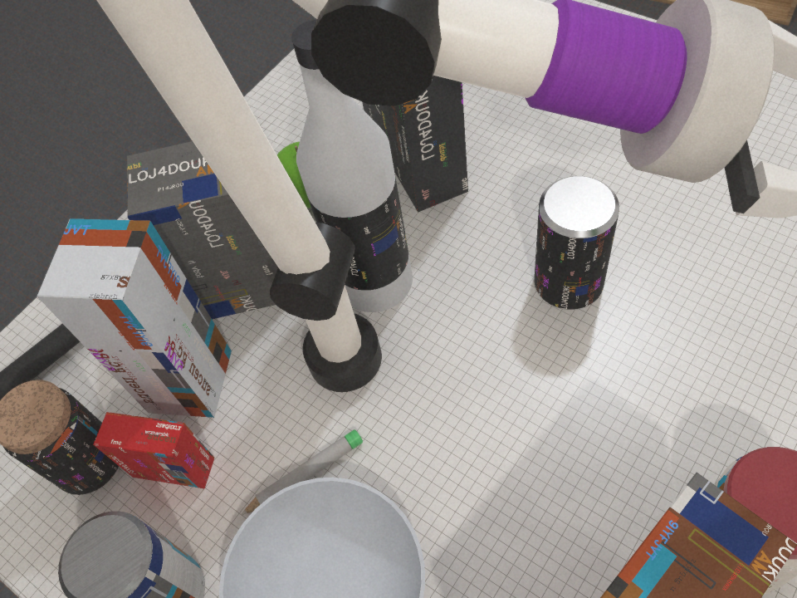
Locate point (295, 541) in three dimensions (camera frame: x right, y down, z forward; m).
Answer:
(-0.085, 0.198, 0.631)

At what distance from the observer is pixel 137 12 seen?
1.273 feet

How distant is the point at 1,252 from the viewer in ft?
5.851

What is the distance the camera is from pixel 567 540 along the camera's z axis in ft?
2.030

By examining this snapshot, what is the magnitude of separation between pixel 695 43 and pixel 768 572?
0.858 ft

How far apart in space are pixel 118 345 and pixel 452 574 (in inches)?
12.58

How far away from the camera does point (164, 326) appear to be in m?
0.605

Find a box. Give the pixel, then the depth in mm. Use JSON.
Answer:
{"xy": [137, 315], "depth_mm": 561}

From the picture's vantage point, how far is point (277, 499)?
24.17 inches

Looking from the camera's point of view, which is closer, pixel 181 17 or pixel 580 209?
pixel 181 17

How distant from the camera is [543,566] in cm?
61.0

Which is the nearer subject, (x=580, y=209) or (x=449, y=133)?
(x=580, y=209)

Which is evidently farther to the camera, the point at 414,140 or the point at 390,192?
the point at 414,140

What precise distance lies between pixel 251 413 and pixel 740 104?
1.683 feet

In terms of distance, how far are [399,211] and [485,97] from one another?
287 millimetres

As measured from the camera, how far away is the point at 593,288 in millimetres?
702

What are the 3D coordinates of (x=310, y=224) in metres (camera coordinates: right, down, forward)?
(-0.063, -0.053, 0.550)

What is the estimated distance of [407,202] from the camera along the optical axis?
2.697 ft
